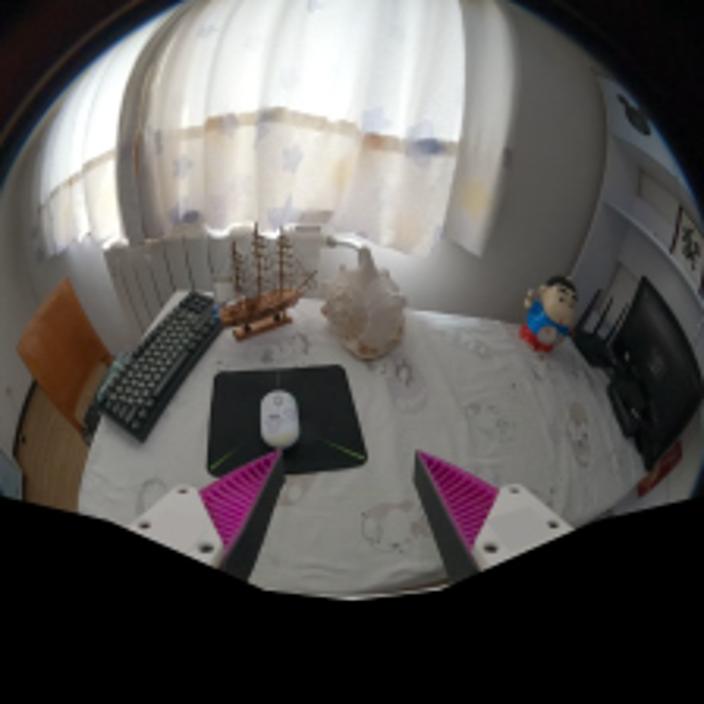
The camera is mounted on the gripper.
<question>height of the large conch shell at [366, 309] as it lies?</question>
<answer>about 153mm</answer>
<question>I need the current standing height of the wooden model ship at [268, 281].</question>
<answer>about 193mm</answer>
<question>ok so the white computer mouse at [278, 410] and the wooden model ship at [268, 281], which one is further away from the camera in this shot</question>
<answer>the wooden model ship</answer>
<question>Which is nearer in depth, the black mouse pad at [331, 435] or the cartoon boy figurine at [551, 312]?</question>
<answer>the black mouse pad</answer>
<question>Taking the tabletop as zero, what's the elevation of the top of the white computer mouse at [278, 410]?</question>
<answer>about 38mm</answer>
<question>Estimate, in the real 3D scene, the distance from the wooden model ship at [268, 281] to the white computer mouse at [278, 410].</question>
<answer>about 258mm</answer>
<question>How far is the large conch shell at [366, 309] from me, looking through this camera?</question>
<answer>about 518mm</answer>
